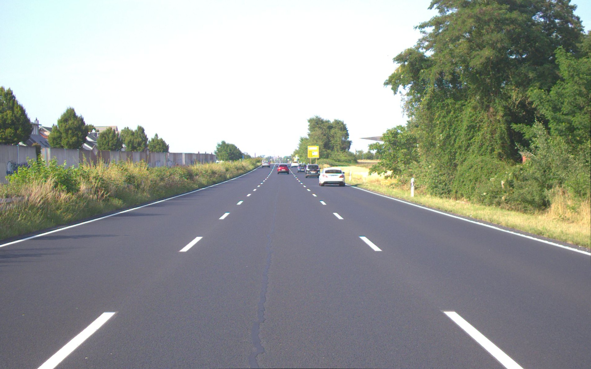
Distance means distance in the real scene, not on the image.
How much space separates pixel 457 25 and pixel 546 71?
207 inches

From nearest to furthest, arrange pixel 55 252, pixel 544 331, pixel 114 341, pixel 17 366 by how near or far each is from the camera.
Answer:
pixel 17 366, pixel 114 341, pixel 544 331, pixel 55 252

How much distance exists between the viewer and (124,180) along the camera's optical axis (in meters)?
40.5

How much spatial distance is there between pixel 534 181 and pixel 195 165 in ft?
113

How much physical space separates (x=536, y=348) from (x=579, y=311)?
7.90 feet

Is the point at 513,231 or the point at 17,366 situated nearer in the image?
the point at 17,366

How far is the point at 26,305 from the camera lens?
1163 cm

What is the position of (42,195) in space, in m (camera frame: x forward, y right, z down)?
(27.63, -6.57, 0.39)

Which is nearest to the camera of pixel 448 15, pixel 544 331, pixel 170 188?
pixel 544 331

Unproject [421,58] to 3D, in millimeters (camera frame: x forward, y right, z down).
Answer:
(53276, 6466, -6132)

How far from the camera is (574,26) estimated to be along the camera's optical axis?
2222 inches

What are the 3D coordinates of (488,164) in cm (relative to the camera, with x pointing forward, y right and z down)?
(5232, 970, -82)

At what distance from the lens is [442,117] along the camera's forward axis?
179 feet

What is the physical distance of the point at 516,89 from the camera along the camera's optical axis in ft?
176

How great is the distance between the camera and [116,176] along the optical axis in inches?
1594

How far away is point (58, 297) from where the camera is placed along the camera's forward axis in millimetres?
12201

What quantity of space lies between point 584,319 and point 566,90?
36474 millimetres

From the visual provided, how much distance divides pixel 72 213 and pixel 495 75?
3046 cm

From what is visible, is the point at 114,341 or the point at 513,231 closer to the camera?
the point at 114,341

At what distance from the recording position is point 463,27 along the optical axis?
5110cm

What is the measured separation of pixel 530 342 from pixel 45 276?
7.58 meters

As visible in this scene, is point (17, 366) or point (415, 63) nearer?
point (17, 366)

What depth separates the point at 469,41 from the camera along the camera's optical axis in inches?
2173
